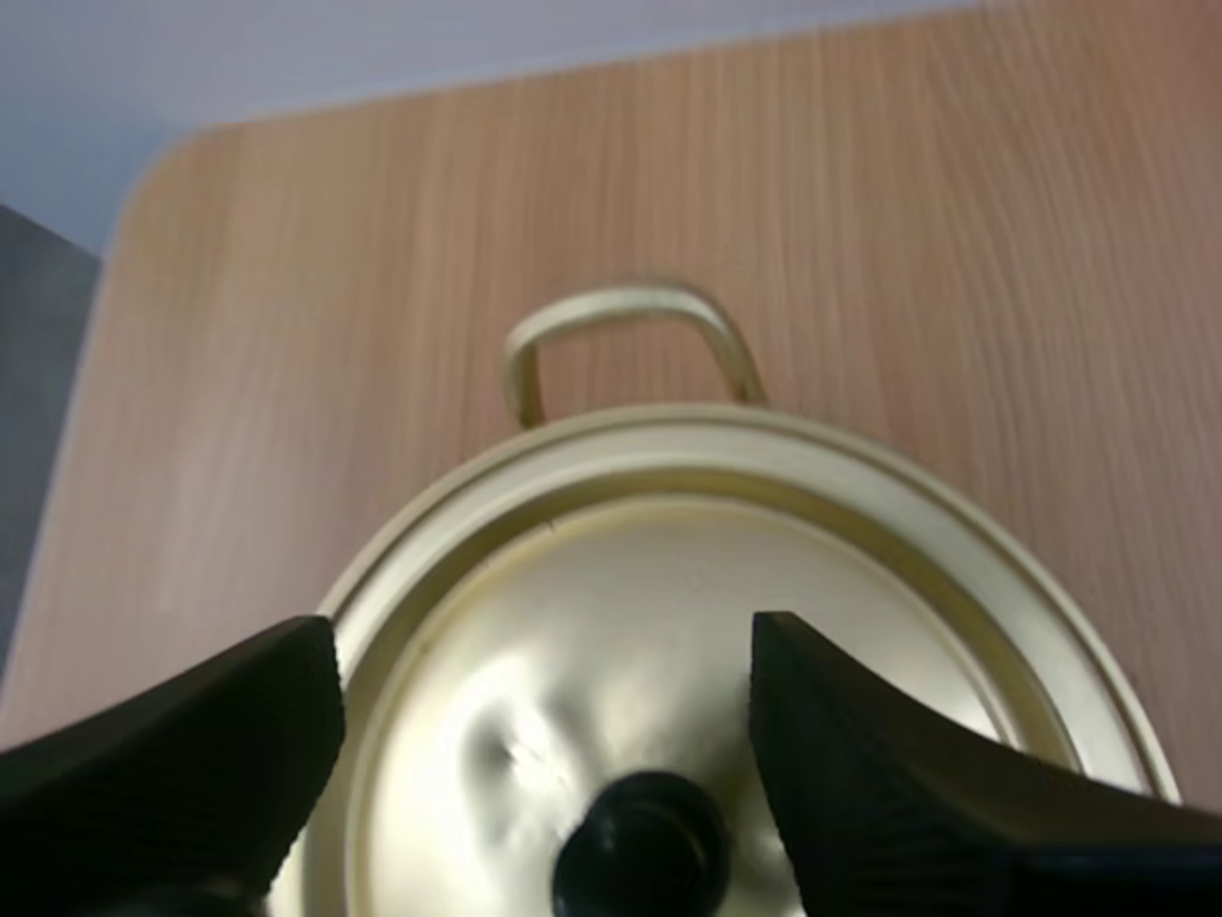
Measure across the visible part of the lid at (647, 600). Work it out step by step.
Real size ~ 14.7 cm
Opposite edges: (327, 603), (1068, 598)
Apparent size = sqrt((1068 - 327)**2 + (603 - 598)**2) = 741 px
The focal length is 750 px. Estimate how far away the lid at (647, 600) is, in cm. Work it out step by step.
Distance from the camera = focal length * real size / apparent size = 750 * 14.7 / 741 = 14.9 cm
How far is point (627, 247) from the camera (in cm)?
25.6
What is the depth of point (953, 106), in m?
0.243
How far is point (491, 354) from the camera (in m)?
0.256
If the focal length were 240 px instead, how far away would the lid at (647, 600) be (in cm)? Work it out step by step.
Distance from the camera = focal length * real size / apparent size = 240 * 14.7 / 741 = 4.8 cm
